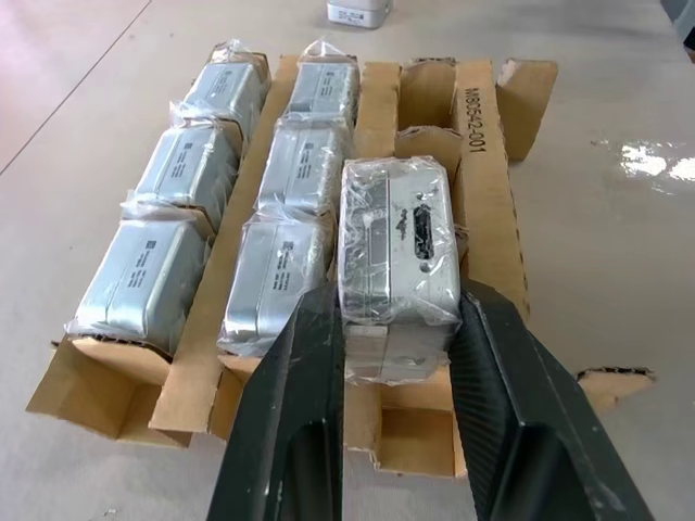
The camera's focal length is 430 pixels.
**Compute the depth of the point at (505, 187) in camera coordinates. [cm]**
That's 14.8 centimeters.

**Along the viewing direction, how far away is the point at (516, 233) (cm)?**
13.4 centimeters from the camera.

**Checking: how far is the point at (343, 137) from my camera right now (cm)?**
Its depth is about 16.3 centimeters.

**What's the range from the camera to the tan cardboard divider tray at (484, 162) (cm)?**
That's 15.7 centimeters.

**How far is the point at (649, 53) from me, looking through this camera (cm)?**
The point at (649, 53) sits about 26.6 centimeters away.

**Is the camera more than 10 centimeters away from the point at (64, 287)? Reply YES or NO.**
YES

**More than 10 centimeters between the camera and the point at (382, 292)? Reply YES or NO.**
NO

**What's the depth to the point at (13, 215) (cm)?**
That's 19.8 centimeters.

